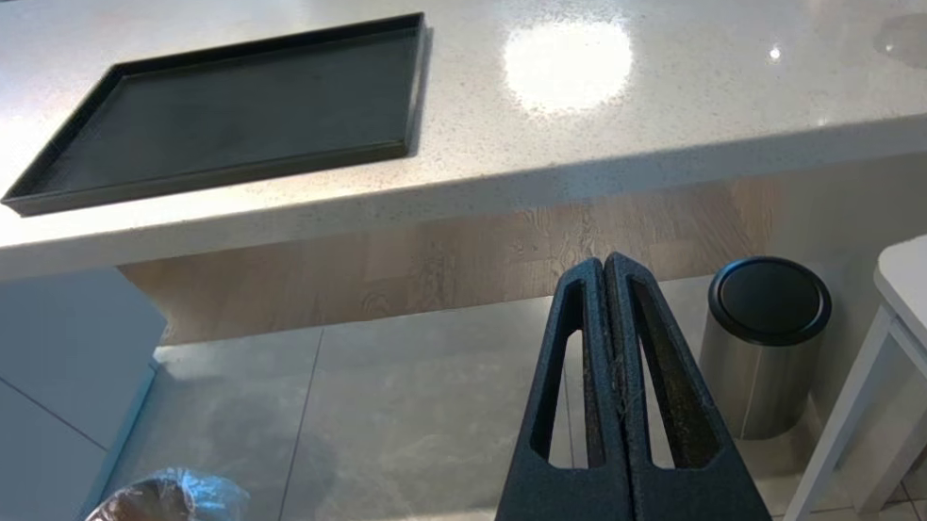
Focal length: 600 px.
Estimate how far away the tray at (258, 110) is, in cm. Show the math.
Real size ≈ 36.9 cm
Edges: (45, 146), (424, 83)
Apparent size = √((424 − 45)² + (146 − 83)²) = 384 px
Depth = focal length × real size / apparent size = 600 × 36.9 / 384 = 57.7 cm
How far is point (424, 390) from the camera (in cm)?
134.9
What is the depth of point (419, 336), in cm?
144.6
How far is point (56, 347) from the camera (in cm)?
112.2
